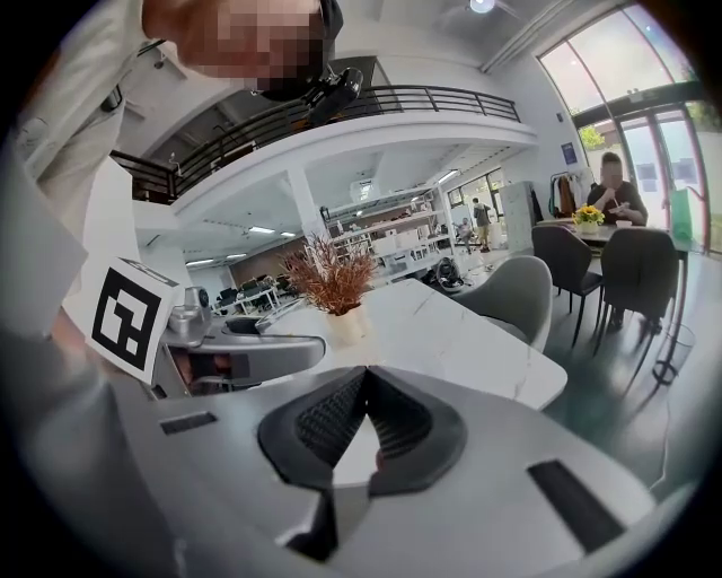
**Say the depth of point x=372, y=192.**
237.7 cm, roughly.

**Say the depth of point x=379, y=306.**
57.6 cm, roughly.

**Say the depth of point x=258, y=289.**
546.6 cm, roughly.

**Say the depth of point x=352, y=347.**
38.9 cm, roughly.

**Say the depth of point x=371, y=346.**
37.4 cm, roughly.

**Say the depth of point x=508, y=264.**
57.2 cm, roughly.

